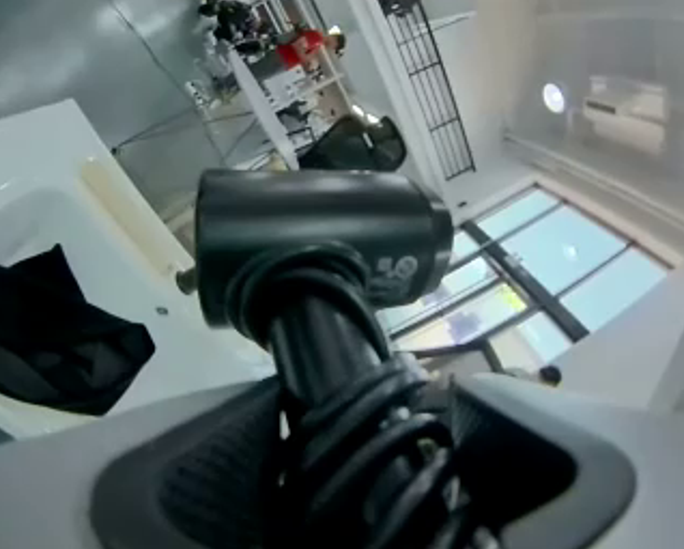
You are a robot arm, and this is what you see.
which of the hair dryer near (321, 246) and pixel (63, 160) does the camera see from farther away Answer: pixel (63, 160)
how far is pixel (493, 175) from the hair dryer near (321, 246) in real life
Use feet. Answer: around 23.2 feet
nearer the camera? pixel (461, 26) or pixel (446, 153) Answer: pixel (461, 26)
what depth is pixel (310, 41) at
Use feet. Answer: around 8.3 feet
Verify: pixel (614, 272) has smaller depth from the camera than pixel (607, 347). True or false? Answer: false
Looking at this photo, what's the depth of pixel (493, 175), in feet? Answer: around 20.1 feet
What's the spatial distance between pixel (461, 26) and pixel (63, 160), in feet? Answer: around 21.4 feet
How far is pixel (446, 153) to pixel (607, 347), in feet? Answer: around 15.4 feet
